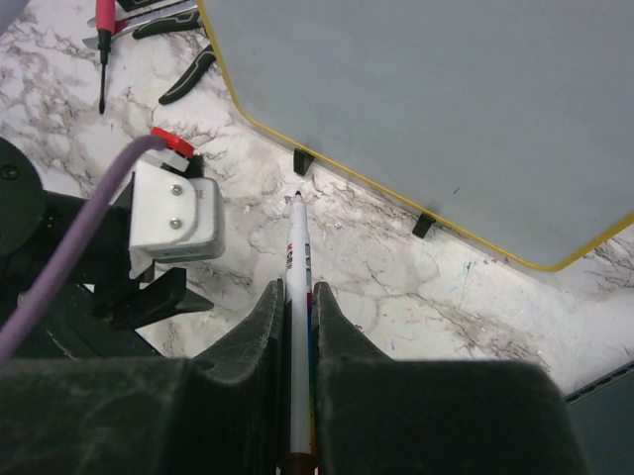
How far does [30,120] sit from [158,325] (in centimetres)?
34.1

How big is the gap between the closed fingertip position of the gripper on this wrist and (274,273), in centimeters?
25.4

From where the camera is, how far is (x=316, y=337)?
0.098 meters

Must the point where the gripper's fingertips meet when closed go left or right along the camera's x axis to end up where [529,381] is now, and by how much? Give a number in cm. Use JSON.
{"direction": "right", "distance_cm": 2.4}

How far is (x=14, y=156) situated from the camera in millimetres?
162

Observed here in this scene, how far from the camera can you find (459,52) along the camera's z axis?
0.211 metres

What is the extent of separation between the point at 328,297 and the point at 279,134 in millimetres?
318

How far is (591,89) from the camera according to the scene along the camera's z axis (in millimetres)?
185

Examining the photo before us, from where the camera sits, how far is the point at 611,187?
22.4cm

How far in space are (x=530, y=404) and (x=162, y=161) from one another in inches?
8.50

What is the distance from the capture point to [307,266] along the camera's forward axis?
0.497 feet

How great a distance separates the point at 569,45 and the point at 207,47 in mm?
412

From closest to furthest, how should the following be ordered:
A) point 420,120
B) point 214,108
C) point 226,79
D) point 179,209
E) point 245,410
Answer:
point 245,410
point 179,209
point 420,120
point 226,79
point 214,108

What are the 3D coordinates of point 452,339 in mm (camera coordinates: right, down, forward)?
(121, 91, 354)

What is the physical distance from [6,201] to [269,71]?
22.7cm

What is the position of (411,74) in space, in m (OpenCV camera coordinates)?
(0.057, -0.104, 0.243)

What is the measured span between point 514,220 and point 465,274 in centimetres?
8.2

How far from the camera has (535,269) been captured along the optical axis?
13.28 inches

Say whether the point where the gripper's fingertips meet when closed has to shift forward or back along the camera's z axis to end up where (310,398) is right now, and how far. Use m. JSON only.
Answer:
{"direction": "back", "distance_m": 0.048}

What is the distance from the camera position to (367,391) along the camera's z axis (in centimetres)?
3.3

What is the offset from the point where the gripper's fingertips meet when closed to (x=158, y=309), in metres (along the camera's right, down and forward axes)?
(-0.100, 0.025, 0.102)

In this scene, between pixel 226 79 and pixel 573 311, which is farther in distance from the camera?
pixel 226 79

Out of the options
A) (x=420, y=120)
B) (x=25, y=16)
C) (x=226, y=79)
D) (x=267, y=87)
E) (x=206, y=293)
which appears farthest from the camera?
(x=25, y=16)

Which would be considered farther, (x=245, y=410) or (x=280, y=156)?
(x=280, y=156)

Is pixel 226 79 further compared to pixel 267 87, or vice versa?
pixel 226 79

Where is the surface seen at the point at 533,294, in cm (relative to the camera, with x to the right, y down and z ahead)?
(19.4, 4.9, 35.0)

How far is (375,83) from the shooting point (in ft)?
0.878
